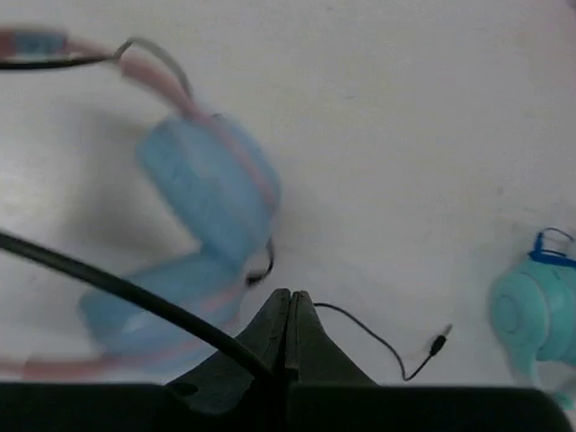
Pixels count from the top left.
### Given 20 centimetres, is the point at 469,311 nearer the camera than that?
No

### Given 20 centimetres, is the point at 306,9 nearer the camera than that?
No

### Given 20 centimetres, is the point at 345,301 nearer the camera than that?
No

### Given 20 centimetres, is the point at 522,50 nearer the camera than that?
No

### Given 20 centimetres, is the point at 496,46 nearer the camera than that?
No

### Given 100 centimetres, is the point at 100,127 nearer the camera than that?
Yes

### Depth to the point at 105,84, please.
40.8 centimetres

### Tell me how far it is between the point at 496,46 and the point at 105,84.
35.9 centimetres

